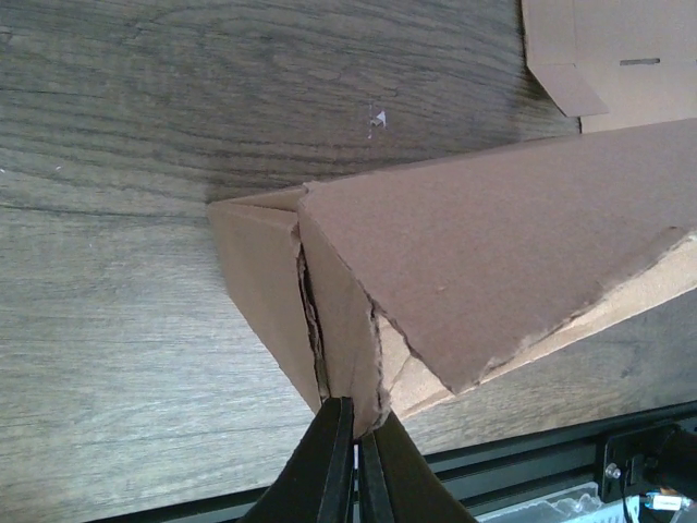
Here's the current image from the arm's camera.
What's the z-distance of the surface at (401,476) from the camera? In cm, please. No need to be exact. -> about 6 cm
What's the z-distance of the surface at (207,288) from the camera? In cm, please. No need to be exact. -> about 27 cm
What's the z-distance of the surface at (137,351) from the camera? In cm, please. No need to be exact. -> about 25 cm
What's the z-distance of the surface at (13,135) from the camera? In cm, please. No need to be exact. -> about 22 cm
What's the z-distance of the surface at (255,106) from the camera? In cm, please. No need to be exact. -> about 27 cm
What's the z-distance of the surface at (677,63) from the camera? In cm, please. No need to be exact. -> about 43 cm
